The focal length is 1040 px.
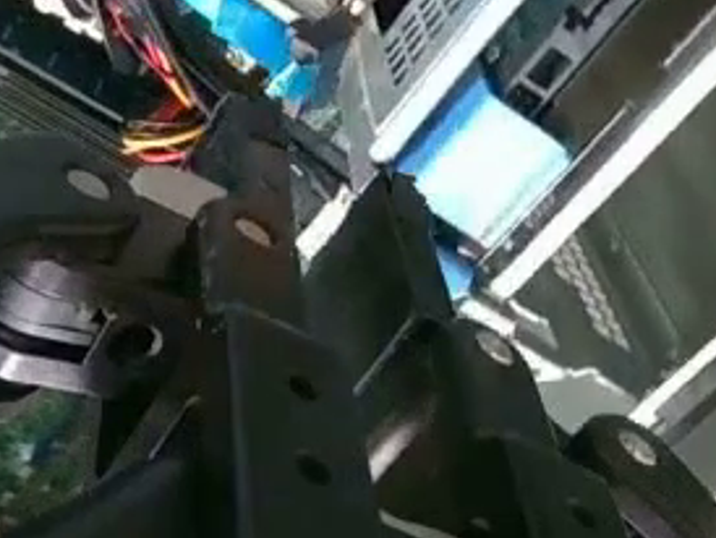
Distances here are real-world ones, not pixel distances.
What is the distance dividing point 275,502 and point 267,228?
0.05 metres

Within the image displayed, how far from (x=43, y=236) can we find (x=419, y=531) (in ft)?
0.15

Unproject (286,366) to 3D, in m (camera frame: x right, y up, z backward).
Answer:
(-0.007, -0.009, -0.093)

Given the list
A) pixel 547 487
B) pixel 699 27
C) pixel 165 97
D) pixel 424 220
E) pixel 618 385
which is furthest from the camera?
pixel 165 97

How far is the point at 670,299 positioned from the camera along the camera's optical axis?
0.28m

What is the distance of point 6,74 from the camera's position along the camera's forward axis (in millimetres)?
329

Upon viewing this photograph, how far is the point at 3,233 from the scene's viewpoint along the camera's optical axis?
9.4 cm

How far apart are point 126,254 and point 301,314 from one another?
0.02 meters

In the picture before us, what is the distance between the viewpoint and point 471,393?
0.11 m

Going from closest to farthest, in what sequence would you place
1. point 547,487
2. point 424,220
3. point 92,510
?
1. point 92,510
2. point 547,487
3. point 424,220

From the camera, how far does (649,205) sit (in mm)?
312

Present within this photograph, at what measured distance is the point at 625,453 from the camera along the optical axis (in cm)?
12.0

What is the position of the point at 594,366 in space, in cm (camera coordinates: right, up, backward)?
(5.3, -2.2, -24.2)

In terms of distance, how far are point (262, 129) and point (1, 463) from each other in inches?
13.00

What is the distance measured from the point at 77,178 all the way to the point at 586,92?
127 millimetres

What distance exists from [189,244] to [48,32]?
232mm

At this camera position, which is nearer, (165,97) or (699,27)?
(699,27)

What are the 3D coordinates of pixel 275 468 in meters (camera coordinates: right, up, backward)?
(-0.006, -0.015, -0.079)

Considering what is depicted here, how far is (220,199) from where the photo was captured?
121mm

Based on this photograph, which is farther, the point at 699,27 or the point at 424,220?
the point at 699,27

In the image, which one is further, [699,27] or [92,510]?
[699,27]

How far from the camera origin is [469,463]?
0.10m

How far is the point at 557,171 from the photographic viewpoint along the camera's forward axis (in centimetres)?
21.0
